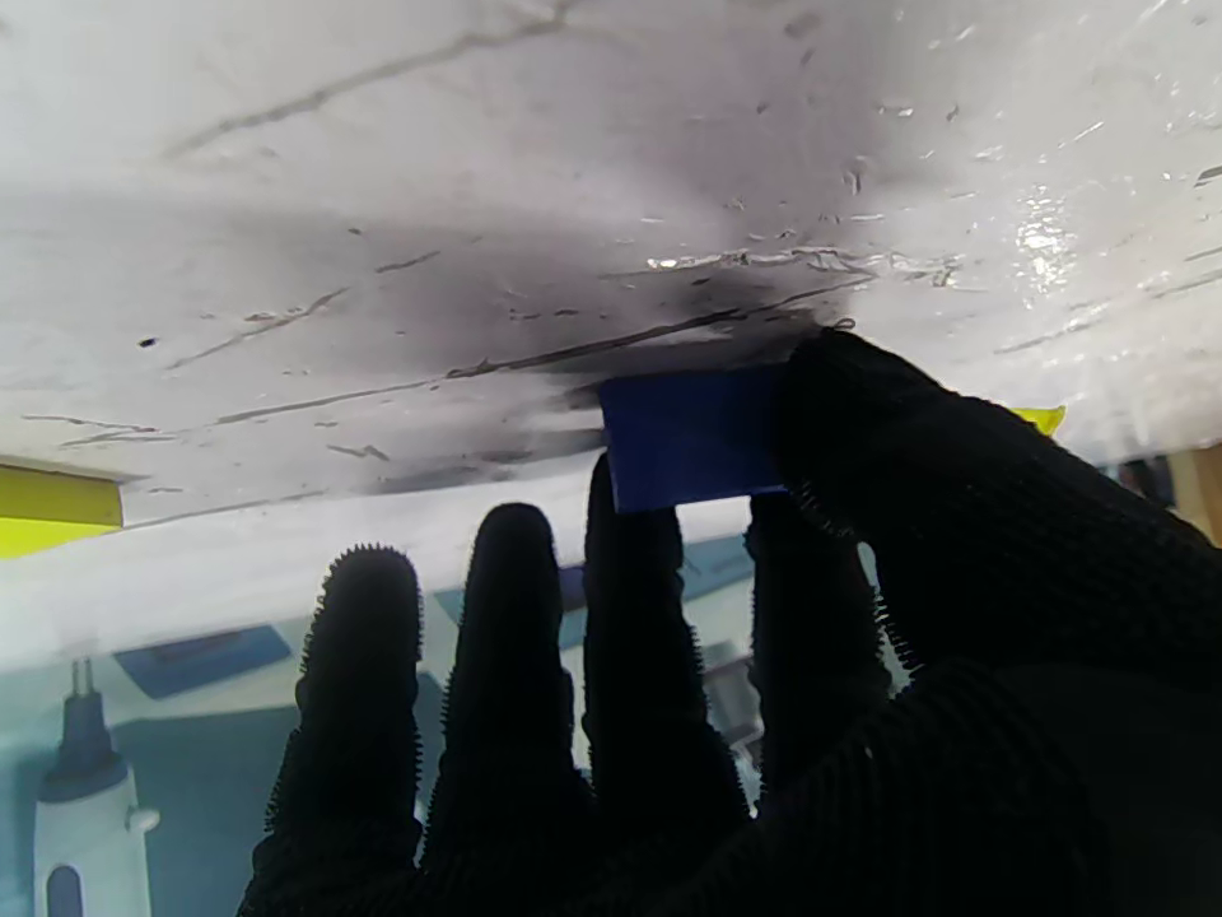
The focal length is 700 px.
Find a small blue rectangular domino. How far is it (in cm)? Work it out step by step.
Pixel: (689, 434)
Edges: (688, 371), (704, 502)
Apparent size = √((704 − 688)² + (502 − 371)²) = 132 px
Actual size ≈ 2.0 cm
Depth = focal length × actual size / apparent size = 700 × 2.0 / 132 = 10.6 cm
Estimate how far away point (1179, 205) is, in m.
0.09
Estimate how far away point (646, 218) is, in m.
0.06
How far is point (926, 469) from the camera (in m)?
0.07
